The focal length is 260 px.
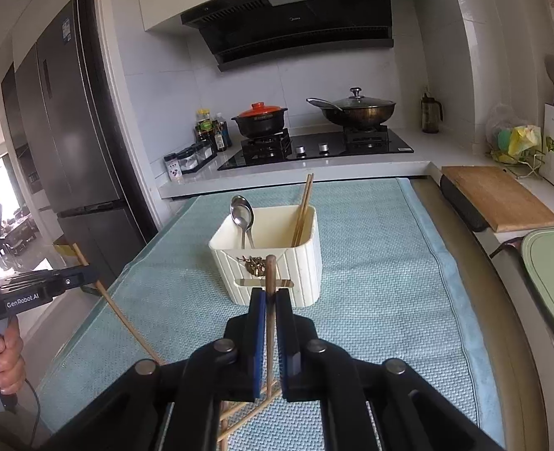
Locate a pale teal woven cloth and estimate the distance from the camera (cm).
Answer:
(381, 272), 43.6 cm

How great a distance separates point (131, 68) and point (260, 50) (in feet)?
2.040

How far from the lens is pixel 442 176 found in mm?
600

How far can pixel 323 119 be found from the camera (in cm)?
126.4

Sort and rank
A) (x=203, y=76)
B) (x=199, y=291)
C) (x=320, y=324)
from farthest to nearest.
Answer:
(x=203, y=76) → (x=199, y=291) → (x=320, y=324)

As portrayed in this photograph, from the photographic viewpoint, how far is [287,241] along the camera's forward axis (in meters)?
0.479

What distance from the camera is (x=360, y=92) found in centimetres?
114.7

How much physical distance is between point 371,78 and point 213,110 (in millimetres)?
894

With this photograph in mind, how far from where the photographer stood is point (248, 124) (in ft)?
3.366

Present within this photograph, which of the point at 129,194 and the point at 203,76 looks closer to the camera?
the point at 129,194

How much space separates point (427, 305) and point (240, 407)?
1.056 ft

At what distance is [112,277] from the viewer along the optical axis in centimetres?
136.5

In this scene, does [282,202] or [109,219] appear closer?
[282,202]

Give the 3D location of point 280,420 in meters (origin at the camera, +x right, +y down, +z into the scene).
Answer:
(0.007, 0.241, 0.249)

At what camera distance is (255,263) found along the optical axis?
1.221ft

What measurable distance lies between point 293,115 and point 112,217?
107.8cm

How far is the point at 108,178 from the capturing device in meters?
0.947

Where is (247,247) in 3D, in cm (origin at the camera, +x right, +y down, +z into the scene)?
(-5.6, 4.0, 47.2)
